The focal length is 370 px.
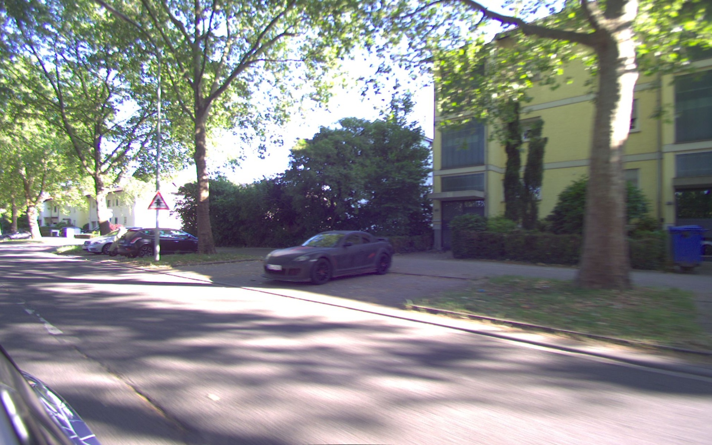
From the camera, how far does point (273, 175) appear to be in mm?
23073

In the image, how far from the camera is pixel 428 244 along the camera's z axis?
19.1 metres

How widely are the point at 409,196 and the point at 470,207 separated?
302 cm

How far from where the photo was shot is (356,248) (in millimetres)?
10181

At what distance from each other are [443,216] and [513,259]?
615cm

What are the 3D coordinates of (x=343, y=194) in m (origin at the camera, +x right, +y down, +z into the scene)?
(-0.38, -1.35, 19.03)

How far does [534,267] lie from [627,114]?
6.00 m

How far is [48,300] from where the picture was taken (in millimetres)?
7684

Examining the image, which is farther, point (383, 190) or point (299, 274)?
point (383, 190)

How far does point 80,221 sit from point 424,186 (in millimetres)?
72415

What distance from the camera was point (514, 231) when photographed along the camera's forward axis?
1335 centimetres

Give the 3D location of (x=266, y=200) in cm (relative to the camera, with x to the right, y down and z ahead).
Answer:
(-468, -115, 2065)

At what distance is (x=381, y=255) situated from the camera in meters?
11.0

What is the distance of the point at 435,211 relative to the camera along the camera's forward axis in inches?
751

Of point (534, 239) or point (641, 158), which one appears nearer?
point (534, 239)

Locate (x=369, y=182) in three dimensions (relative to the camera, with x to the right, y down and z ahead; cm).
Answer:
(94, -184, 1817)

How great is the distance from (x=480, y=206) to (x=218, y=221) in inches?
701

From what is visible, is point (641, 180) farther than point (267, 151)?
No

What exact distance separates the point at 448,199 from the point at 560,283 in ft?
32.6

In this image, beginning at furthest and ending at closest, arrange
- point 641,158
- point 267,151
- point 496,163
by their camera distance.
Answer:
point 267,151
point 496,163
point 641,158

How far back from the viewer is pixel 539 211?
570 inches

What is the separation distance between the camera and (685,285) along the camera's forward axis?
27.0 ft

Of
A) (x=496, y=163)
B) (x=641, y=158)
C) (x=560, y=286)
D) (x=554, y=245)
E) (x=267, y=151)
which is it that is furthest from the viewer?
(x=267, y=151)
